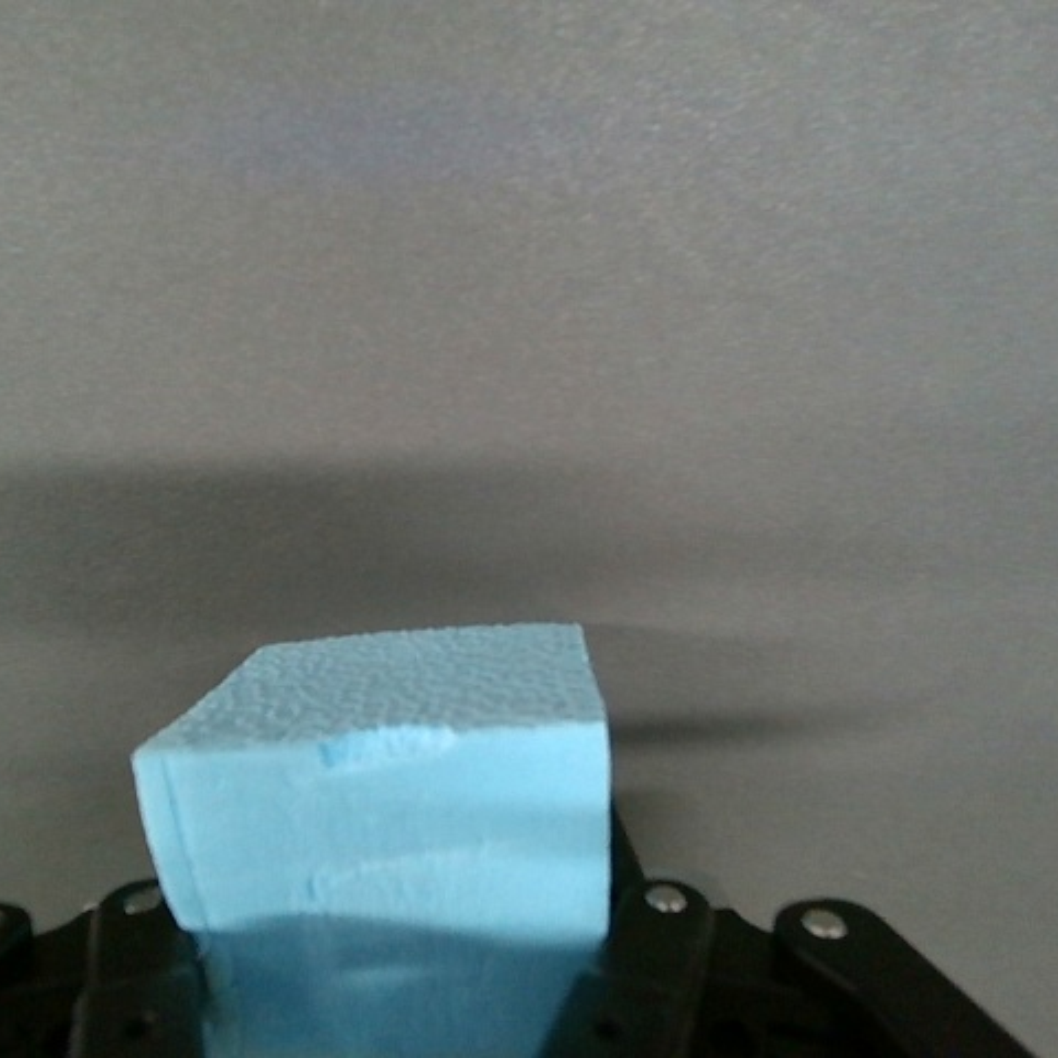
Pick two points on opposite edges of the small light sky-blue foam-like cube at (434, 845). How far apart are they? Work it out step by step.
Physical size ≈ 5.4 cm
Opposite edges: (154, 861), (609, 836)
Apparent size = sqrt((609 - 154)^2 + (861 - 836)^2) = 456 px
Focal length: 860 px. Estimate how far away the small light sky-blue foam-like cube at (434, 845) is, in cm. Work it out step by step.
Depth = focal length * physical size / apparent size = 860 * 5.4 / 456 = 10.2 cm
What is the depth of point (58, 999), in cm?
10.5
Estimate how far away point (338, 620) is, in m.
0.156
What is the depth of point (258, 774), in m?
0.099
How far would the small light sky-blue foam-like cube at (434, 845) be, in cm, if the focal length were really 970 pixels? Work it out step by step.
Depth = focal length * physical size / apparent size = 970 * 5.4 / 456 = 11.5 cm
